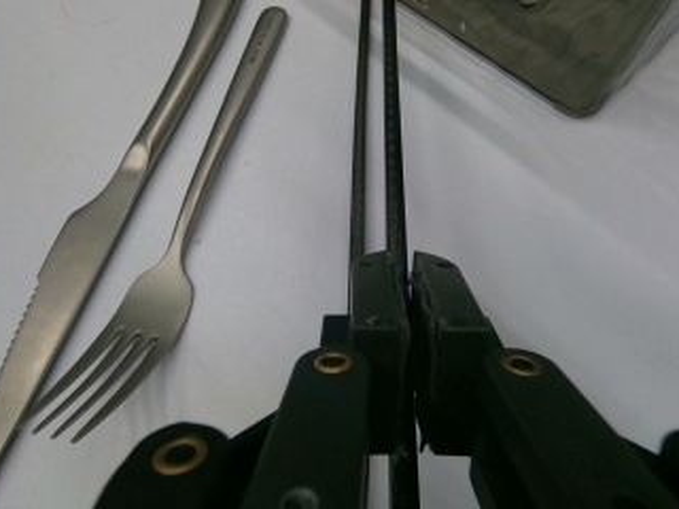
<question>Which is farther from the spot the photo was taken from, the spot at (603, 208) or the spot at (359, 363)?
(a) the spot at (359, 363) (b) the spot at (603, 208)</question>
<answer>b</answer>
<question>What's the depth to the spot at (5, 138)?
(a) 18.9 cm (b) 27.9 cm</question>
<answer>a</answer>
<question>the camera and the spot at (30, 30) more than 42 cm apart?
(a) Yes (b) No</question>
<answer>b</answer>
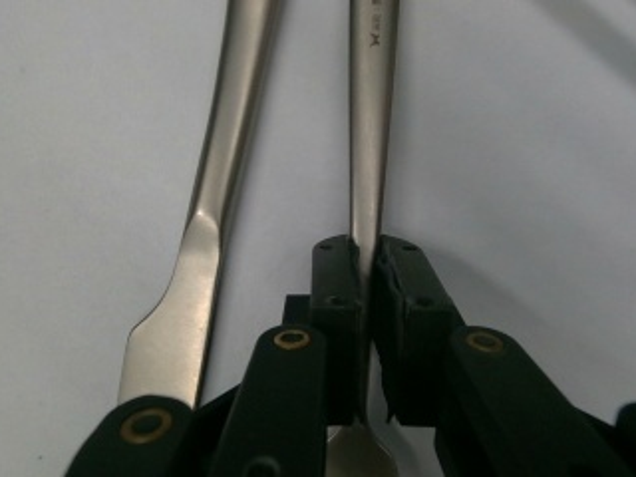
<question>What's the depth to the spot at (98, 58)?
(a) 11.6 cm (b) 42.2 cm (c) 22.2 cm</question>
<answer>a</answer>
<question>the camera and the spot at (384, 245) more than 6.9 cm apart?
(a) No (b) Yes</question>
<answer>b</answer>
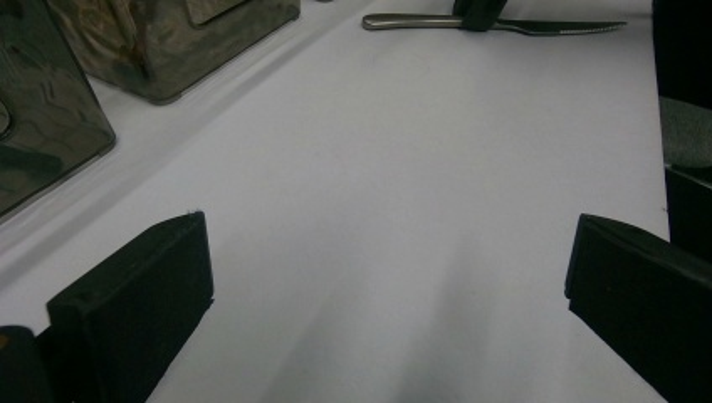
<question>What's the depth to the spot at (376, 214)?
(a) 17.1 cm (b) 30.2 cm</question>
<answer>a</answer>
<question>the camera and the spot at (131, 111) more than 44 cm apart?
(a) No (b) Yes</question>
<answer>a</answer>
